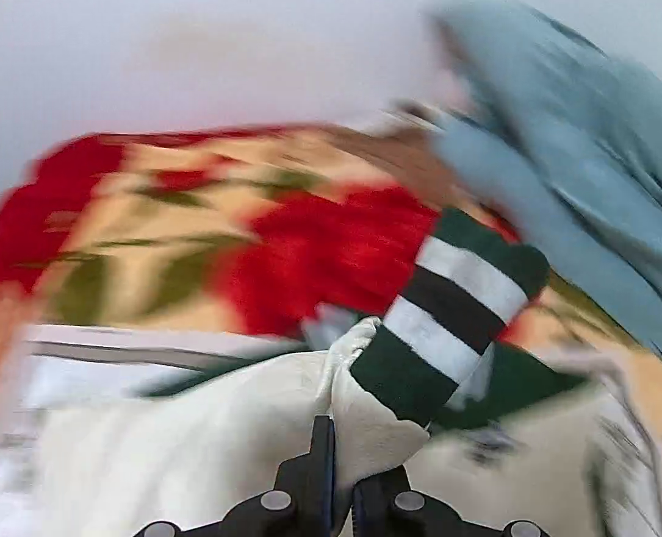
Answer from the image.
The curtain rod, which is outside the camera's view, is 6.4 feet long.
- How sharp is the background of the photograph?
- Noticeably blurred
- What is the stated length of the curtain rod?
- 6.4 feet
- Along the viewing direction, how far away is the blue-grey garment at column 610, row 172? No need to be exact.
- Roughly 46 centimetres.
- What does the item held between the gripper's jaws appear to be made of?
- Fabric
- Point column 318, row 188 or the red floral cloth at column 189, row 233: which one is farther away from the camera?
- Point column 318, row 188.
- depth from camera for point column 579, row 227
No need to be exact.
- Roughly 49 centimetres.
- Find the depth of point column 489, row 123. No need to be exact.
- Roughly 63 centimetres.
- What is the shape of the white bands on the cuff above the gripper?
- They are straight, roughly parallel strips running across the cuff.
